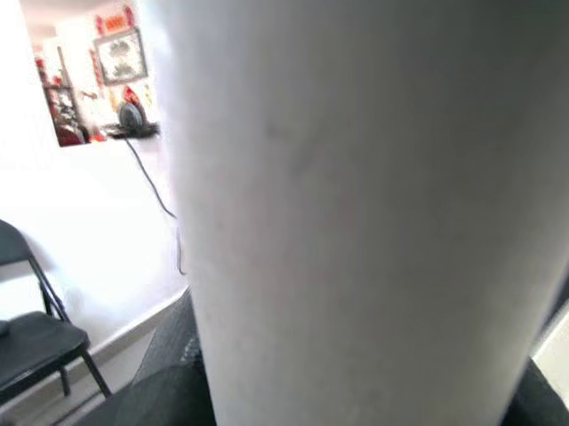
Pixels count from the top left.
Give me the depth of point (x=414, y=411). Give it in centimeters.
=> 6.9 cm
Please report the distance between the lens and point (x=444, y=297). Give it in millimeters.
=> 62 mm
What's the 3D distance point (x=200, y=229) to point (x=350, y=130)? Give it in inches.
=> 1.2 in
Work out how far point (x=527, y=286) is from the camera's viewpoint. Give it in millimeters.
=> 64 mm
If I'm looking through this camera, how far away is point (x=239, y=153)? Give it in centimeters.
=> 6.1 cm
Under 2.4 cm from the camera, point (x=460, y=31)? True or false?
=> false
